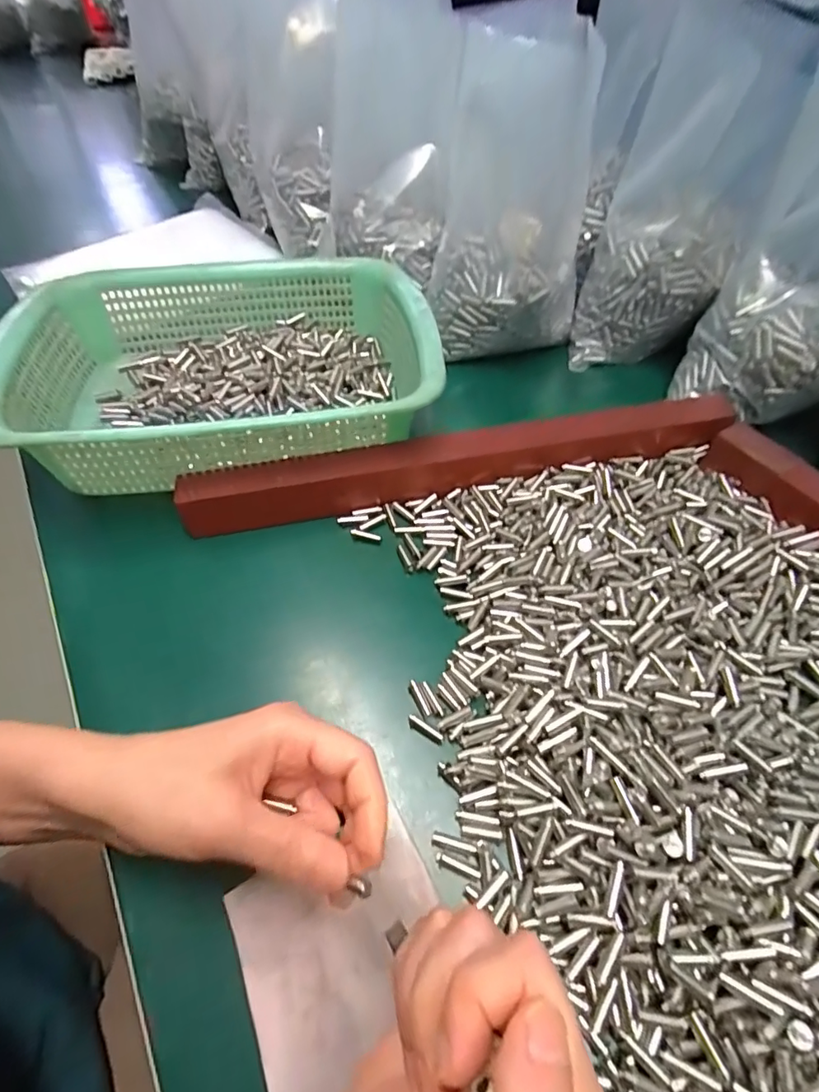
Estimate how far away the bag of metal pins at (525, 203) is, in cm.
42.1
